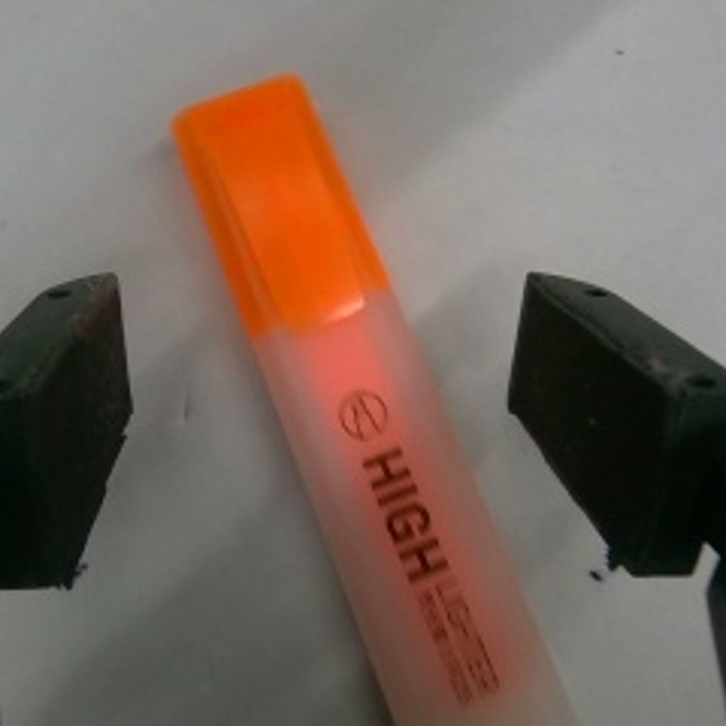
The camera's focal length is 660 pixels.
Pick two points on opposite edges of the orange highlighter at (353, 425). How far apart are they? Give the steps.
True span ≈ 2.3 cm
Endpoints: (293, 450), (433, 393)
Span in pixels = √((433 − 293)² + (450 − 393)²) = 151 px
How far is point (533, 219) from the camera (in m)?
0.115
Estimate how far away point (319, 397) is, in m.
0.096
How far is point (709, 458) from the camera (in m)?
0.071
